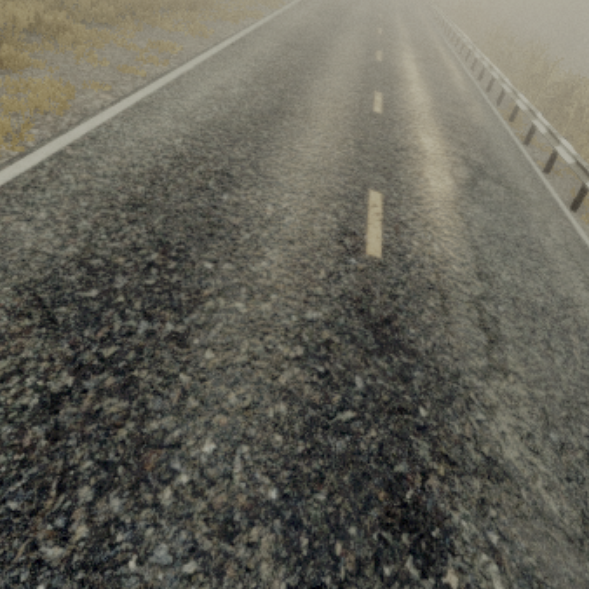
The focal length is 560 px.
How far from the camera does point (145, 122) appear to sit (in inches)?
290

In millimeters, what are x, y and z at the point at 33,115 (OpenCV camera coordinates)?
(-3176, -2248, 7105)

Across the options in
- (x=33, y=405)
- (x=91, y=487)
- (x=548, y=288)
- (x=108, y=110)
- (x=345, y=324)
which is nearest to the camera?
(x=91, y=487)

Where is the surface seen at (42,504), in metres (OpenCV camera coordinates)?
(-1.20, 1.00, 3.06)

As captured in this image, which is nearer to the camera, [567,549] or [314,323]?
[567,549]

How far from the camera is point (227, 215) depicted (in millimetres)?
5818

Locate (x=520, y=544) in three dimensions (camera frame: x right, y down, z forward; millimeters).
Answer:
(1392, 1504, 3472)

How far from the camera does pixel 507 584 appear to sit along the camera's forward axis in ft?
10.6

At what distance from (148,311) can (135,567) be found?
1894 mm

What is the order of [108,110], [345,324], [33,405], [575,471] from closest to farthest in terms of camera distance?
1. [33,405]
2. [575,471]
3. [345,324]
4. [108,110]

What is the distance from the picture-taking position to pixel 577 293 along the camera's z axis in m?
6.62

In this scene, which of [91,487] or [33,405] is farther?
[33,405]

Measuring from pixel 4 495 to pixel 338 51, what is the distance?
47.4 feet

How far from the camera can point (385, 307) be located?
5.14m

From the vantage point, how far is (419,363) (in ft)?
15.2

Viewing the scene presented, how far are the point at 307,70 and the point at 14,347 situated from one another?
32.8ft

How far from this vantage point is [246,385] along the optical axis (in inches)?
156

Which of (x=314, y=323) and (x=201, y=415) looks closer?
(x=201, y=415)

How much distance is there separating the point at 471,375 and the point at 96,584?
121 inches

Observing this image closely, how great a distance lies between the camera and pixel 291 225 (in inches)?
235

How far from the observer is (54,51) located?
923 cm

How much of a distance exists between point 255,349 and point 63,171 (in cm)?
304
